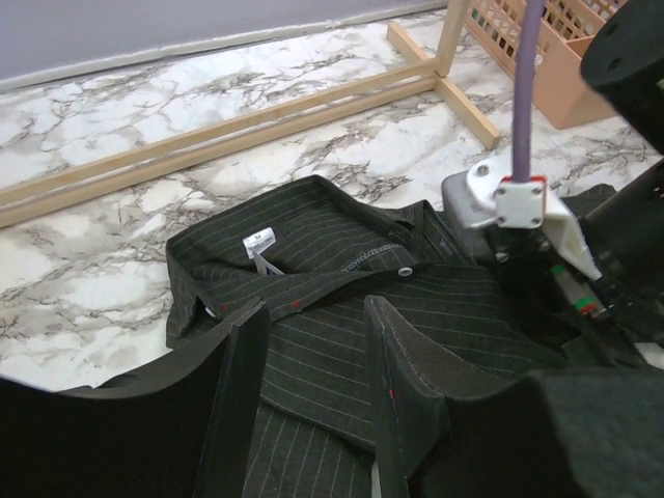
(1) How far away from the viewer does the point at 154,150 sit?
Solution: About 45.2 cm
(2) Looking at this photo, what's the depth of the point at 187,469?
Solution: About 6.6 cm
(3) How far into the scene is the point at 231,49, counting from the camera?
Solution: About 61.9 cm
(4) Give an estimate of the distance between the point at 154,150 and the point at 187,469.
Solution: About 45.1 cm
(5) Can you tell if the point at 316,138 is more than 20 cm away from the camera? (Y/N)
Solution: Y
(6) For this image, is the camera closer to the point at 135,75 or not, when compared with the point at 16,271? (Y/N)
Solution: N
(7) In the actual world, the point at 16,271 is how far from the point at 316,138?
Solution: About 36.6 cm
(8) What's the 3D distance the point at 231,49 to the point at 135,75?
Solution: About 14.6 cm
